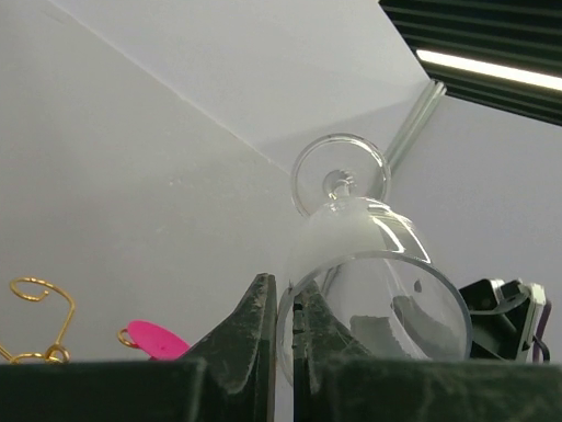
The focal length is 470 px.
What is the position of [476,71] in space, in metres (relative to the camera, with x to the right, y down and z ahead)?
(1.207, -0.858, 2.930)

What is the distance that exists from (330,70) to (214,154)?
0.266 meters

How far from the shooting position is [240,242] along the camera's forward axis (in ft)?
2.931

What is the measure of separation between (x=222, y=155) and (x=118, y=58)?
0.225 m

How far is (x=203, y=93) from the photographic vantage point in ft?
2.393

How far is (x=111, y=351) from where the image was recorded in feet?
2.659

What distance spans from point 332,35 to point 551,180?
1.537 feet

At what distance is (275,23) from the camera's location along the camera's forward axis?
0.757m

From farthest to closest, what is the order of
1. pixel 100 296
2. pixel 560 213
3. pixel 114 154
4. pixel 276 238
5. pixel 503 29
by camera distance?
1. pixel 503 29
2. pixel 276 238
3. pixel 560 213
4. pixel 100 296
5. pixel 114 154

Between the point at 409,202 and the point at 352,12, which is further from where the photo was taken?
the point at 409,202

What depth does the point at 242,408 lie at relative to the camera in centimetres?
4.6

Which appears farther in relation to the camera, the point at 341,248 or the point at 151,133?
the point at 151,133

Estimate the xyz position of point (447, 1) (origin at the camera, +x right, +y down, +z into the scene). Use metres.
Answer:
(0.870, -1.091, 2.489)

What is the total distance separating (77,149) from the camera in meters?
0.648

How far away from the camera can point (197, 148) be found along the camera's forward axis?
2.496 feet

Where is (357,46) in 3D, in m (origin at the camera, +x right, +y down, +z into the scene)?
(0.141, -0.300, 0.874)

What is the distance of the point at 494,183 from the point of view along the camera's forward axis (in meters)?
0.901

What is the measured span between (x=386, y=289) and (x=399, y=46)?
87.8 centimetres

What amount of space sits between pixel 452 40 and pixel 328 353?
9.965 ft

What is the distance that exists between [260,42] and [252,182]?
0.775ft

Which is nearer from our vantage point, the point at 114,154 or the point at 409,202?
the point at 114,154

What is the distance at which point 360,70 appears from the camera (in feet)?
2.965

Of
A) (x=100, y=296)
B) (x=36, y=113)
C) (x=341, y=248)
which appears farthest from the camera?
(x=100, y=296)
